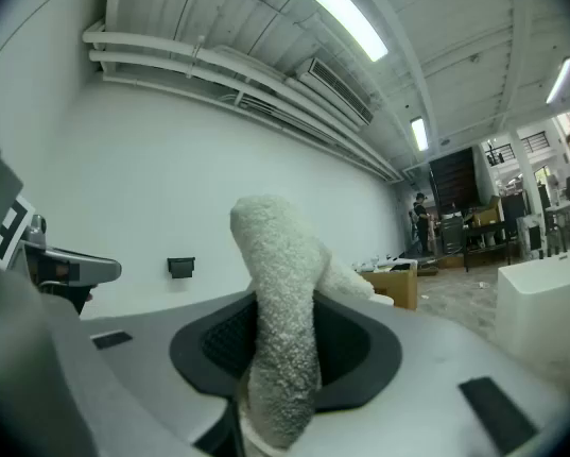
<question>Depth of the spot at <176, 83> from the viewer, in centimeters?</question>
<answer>103.0 centimeters.</answer>
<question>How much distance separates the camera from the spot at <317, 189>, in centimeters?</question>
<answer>211.1 centimeters.</answer>
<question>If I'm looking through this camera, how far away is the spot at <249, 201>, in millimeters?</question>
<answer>118 millimeters.</answer>
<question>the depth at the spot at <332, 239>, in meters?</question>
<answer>2.141 meters.</answer>
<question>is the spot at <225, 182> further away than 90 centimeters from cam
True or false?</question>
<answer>True.</answer>
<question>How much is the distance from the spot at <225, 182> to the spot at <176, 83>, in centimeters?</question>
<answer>120.5 centimeters.</answer>
